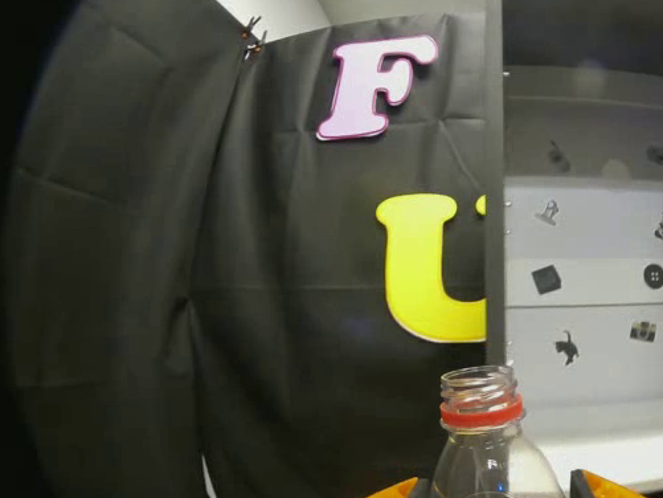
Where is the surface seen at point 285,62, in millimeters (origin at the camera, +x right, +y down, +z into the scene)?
(-208, -679, 1274)

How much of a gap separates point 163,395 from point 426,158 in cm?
97.6

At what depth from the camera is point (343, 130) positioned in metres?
1.05

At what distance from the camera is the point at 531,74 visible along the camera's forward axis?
0.61 metres

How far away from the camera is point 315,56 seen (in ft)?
3.97

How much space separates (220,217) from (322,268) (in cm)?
39.1

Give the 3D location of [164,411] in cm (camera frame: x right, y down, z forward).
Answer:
(-50.6, 46.8, 102.5)

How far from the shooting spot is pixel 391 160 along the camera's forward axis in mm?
963

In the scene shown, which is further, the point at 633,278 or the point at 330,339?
the point at 330,339

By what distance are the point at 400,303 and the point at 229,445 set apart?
666 mm

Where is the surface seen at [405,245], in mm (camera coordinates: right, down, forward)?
(153, -8, 863)

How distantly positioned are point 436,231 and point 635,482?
0.67m

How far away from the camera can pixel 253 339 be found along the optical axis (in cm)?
101.3

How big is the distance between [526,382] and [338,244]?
1.801 ft

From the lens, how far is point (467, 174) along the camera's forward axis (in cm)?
86.9

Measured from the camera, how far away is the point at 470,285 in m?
0.80

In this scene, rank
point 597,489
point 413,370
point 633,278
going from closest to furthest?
point 597,489, point 633,278, point 413,370

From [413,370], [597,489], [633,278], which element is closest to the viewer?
[597,489]

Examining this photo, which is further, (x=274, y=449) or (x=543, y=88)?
(x=274, y=449)

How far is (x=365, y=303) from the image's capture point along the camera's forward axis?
893mm

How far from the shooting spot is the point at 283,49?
4.300ft

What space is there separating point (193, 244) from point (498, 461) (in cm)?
123.3
